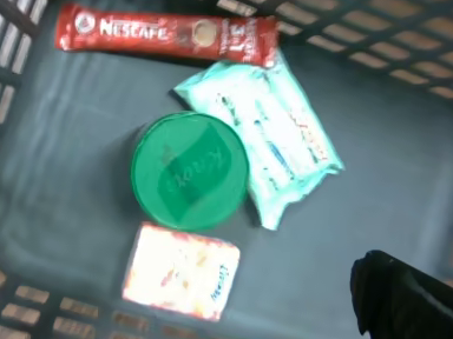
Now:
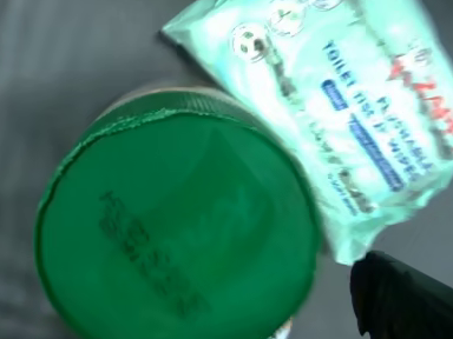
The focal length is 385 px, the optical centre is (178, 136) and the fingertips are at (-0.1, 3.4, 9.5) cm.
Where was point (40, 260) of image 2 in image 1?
[133, 174]
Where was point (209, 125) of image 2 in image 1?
[207, 120]
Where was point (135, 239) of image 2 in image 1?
[174, 166]
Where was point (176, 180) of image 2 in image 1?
[193, 141]
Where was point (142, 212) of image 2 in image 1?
[178, 155]
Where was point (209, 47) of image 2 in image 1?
[198, 99]
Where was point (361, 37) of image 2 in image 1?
[272, 99]
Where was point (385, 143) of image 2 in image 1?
[285, 154]
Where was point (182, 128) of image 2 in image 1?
[196, 120]
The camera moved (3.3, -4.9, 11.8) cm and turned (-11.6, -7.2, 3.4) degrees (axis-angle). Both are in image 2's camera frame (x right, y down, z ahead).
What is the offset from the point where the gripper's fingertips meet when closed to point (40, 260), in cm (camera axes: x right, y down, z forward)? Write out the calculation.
Same point in image 1: (133, 174)
Lens distortion: small
Without the rotation = (133, 174) rotated by (11.6, 7.2, -3.4) degrees = (182, 97)
Shift in y = 97 - 260 = -163 px
Pixels from centre = 97 - 136 = -39 px
Depth = (focal length * move down - pixels from centre * move ahead) / shift = (385 * (-4.9) - (-39) * 11.8) / (-163) = (-1886.5 - (-460.2)) / (-163) = -1426.3 / (-163) = 8.8 cm
Right of the camera = (x - centre x) * depth / focal length = (40 - 178) * 8.8 / 385 = -3.2 cm
Down from the camera = (y - centre y) * depth / focal length = (260 - 136) * 8.8 / 385 = 2.8 cm
Offset = (right, down, depth) - fingertips = (-3.2, 2.8, 8.8) - (-0.1, 3.4, 9.5) = (-3.1, -0.6, -0.7) cm
Between the fingers? maybe
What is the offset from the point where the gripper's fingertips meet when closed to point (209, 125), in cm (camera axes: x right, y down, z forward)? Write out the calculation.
Same point in image 1: (207, 120)
Lens distortion: small
Without the rotation = (207, 120) rotated by (11.6, 7.2, -3.4) degrees = (255, 36)
Shift in y = 36 - 125 = -89 px
Pixels from centre = 36 - 136 = -100 px
Depth = (focal length * move down - pixels from centre * move ahead) / shift = (385 * (-4.9) - (-100) * 11.8) / (-89) = (-1886.5 - (-1180)) / (-89) = -706.5 / (-89) = 7.9 cm
Right of the camera = (x - centre x) * depth / focal length = (209 - 178) * 7.9 / 385 = 0.6 cm
Down from the camera = (y - centre y) * depth / focal length = (125 - 136) * 7.9 / 385 = -0.2 cm
Offset = (right, down, depth) - fingertips = (0.6, -0.2, 7.9) - (-0.1, 3.4, 9.5) = (0.7, -3.6, -1.6) cm
Between the fingers? no
